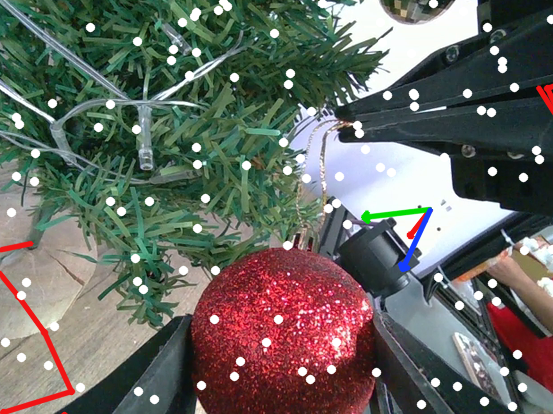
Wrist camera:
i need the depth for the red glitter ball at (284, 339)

7.1 centimetres.

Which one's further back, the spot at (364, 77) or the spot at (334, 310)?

The spot at (364, 77).

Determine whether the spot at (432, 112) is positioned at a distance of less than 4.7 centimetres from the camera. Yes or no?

No.

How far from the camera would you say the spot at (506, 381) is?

75.0 centimetres.

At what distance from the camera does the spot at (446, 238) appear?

75.1 centimetres.

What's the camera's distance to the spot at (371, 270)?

42.8 centimetres.

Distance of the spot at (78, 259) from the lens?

26.7 centimetres.

